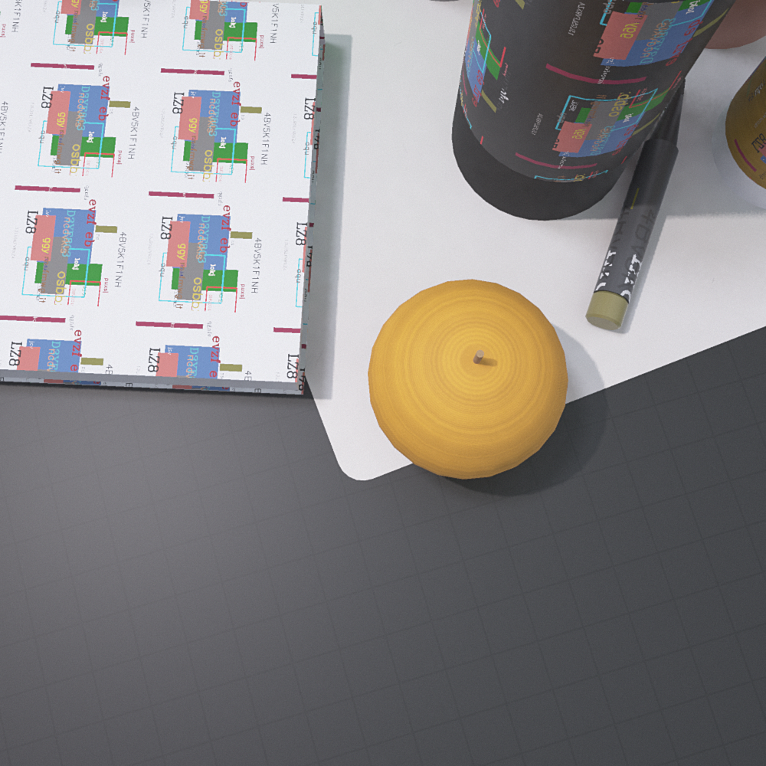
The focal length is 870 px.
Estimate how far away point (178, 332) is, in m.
0.328
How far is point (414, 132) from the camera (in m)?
0.373
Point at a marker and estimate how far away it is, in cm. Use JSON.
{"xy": [636, 220], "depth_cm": 35.0}
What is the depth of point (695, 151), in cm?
37.2
